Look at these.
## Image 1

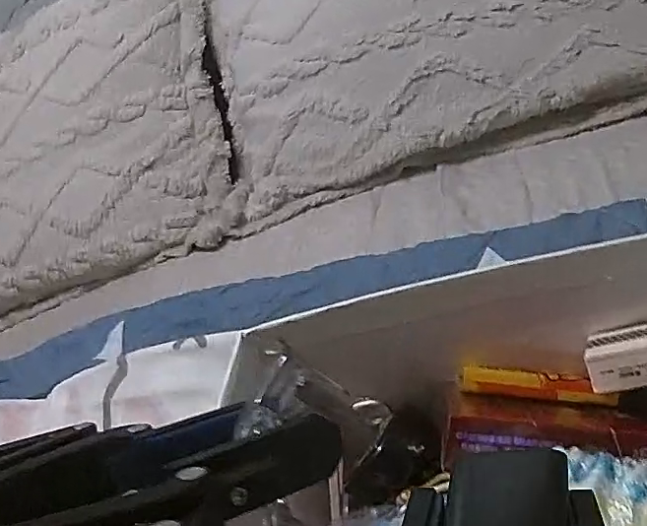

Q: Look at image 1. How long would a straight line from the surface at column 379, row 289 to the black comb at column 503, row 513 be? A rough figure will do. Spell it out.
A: thirty centimetres
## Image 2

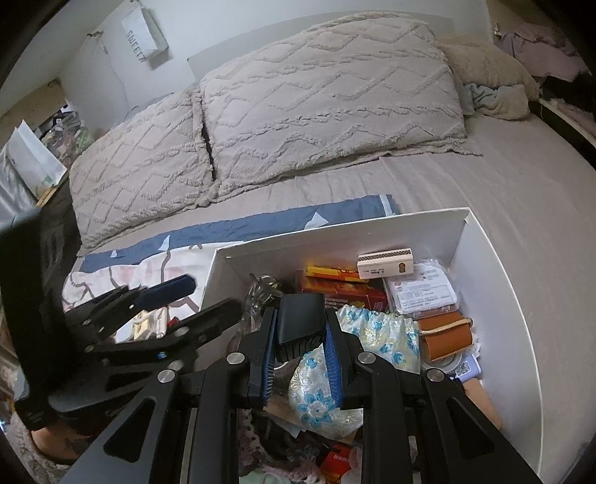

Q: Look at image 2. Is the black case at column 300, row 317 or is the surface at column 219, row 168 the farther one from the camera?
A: the surface at column 219, row 168
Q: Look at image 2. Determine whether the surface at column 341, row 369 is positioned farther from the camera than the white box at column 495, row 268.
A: nope
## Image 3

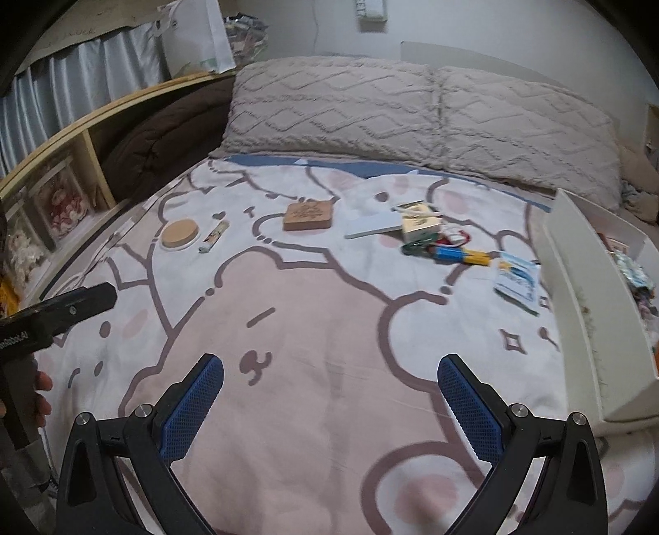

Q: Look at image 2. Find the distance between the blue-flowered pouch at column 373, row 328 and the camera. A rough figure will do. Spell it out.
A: seventeen centimetres
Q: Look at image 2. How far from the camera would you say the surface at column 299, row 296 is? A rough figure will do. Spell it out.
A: twelve centimetres
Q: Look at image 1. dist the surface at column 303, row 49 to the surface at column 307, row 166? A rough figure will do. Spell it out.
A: twelve centimetres
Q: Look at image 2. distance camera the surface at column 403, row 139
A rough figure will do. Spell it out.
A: forty-two centimetres
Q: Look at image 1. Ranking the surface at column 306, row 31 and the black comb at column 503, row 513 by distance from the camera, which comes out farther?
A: the surface at column 306, row 31
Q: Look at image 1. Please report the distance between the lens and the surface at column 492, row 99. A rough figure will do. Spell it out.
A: fifty centimetres
